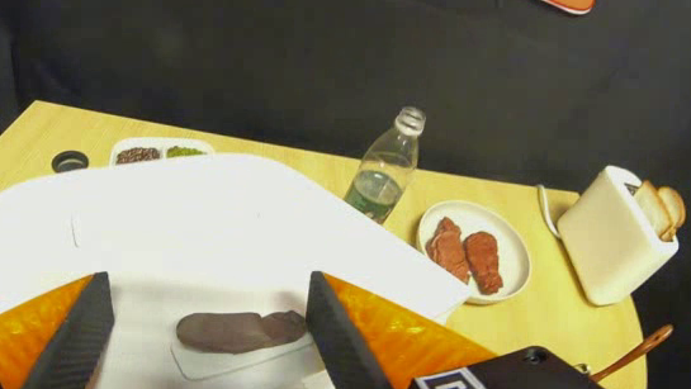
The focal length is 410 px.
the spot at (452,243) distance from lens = 57.7 cm
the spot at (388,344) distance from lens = 11.7 cm
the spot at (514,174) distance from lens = 81.8 cm
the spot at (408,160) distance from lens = 43.9 cm
